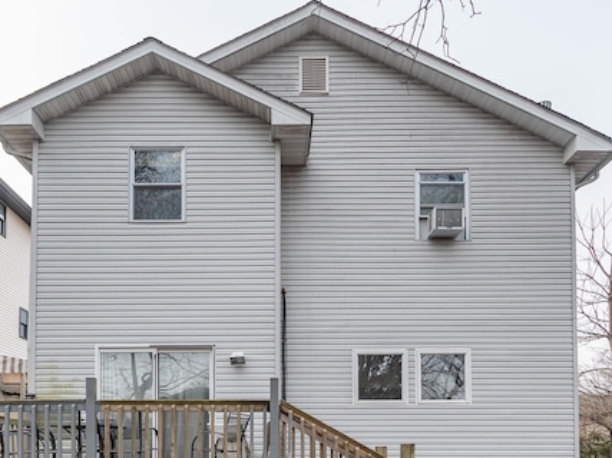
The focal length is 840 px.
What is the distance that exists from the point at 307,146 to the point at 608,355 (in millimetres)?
15609

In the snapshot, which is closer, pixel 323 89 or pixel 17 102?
pixel 17 102

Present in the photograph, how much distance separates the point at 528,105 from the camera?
43.3ft

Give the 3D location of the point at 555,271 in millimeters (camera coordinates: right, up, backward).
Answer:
(3897, -665, -13379)

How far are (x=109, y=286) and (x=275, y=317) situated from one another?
7.89 ft

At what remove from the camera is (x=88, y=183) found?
12041 millimetres

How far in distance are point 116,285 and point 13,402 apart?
3.06 meters

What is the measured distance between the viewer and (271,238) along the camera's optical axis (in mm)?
12046

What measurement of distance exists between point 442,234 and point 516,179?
159 centimetres

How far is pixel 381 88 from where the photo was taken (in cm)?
1377

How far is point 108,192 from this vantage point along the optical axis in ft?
39.5

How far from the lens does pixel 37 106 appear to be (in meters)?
11.6

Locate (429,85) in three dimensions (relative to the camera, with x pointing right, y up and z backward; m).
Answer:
(1.99, 2.32, -13.80)

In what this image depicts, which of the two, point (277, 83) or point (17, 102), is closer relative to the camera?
point (17, 102)

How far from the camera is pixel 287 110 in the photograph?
1179cm

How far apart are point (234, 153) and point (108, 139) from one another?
1.85 meters

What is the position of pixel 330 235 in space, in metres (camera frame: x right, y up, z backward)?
(0.38, -0.10, -13.34)

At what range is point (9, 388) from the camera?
23653 millimetres

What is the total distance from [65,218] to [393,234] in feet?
16.6

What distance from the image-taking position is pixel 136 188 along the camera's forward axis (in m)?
12.1
